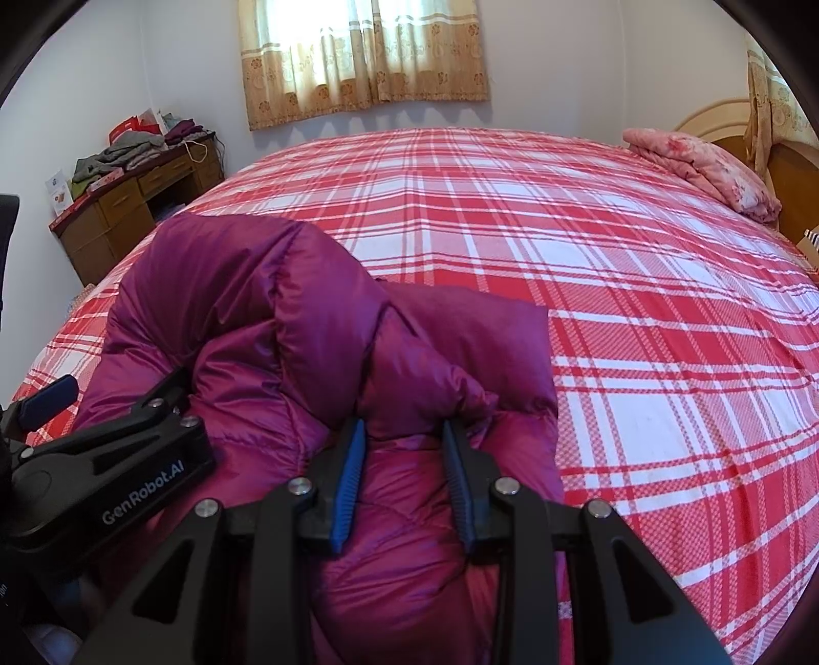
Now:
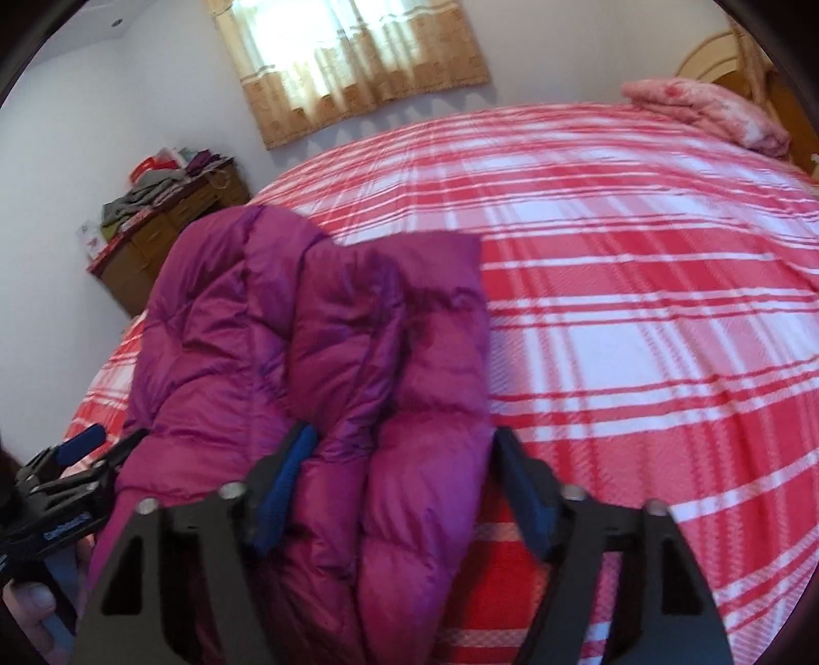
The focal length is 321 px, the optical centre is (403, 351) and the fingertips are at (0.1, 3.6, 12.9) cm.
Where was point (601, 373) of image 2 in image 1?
[639, 447]
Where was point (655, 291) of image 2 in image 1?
[677, 361]
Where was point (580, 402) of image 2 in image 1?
[623, 477]
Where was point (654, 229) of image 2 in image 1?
[672, 293]
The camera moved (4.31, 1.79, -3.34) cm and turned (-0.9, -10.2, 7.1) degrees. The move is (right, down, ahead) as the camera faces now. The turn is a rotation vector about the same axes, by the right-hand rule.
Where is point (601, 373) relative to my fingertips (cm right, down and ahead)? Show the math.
Same point in image 1: (639, 447)
Lens distortion: too large to triangulate
Depth ≈ 12.8 cm
Right of the camera ≈ 9.2 cm
Down from the camera ≈ 1.0 cm
From the fingertips = (right, down, depth) − fingertips = (9.2, 1.0, 12.8) − (0.1, 3.6, 12.9) = (9.1, -2.6, -0.1) cm
Between the fingers? no
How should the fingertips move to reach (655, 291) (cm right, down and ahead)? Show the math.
Same point in image 1: (677, 361)
Lens distortion: too large to triangulate
Depth ≈ 14.4 cm
Right of the camera ≈ 15.0 cm
Down from the camera ≈ -3.6 cm
From the fingertips = (right, down, depth) − fingertips = (15.0, -3.6, 14.4) − (0.1, 3.6, 12.9) = (14.9, -7.2, 1.5) cm
Between the fingers? no
